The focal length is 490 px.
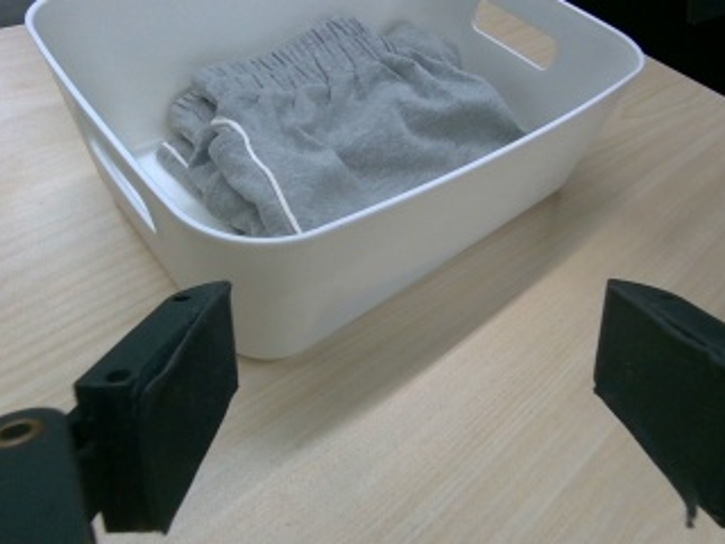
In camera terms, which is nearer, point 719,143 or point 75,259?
point 75,259

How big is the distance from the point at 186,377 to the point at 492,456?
0.582 feet

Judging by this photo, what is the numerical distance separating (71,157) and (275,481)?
0.235 meters

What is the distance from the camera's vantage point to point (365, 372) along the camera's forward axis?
0.236m

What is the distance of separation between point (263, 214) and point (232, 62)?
15.9 cm

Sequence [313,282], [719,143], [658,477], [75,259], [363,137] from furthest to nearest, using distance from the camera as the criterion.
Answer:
[719,143]
[363,137]
[75,259]
[658,477]
[313,282]

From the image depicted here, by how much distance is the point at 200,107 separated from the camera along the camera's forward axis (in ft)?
0.968

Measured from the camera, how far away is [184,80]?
0.305 meters

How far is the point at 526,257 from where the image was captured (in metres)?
0.294

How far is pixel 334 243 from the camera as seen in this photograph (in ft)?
0.553

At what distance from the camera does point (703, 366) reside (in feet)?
0.220

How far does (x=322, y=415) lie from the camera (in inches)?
8.67

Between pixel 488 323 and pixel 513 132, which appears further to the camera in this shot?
pixel 513 132

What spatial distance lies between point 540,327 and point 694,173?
218 mm

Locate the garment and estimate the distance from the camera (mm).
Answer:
(350, 137), 288 mm

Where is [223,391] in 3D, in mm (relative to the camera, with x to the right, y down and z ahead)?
(-25, 21, 88)

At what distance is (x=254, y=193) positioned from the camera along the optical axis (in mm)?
214

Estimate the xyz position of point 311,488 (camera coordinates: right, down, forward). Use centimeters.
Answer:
(-2.1, 8.8, 20.1)
